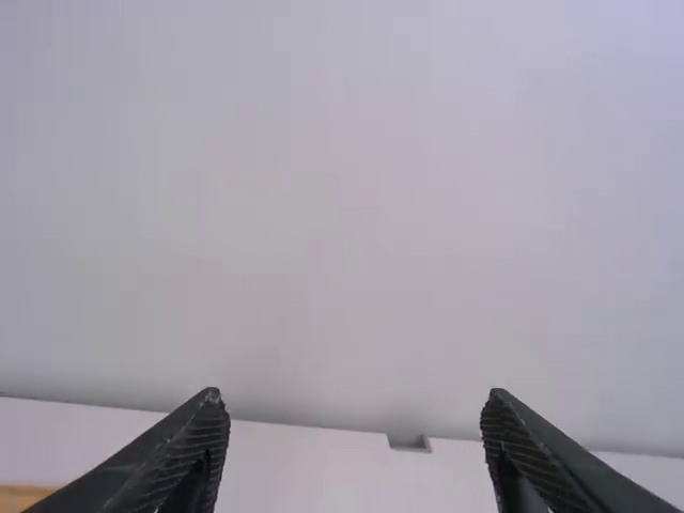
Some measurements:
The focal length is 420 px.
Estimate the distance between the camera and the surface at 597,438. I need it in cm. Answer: 72.9 cm
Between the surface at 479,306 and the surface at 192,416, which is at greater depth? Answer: the surface at 479,306
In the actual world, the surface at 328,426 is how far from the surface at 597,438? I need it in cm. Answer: 48.2 cm
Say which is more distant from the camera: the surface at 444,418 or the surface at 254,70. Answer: the surface at 444,418
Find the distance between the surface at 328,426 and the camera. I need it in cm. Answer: 64.1 cm
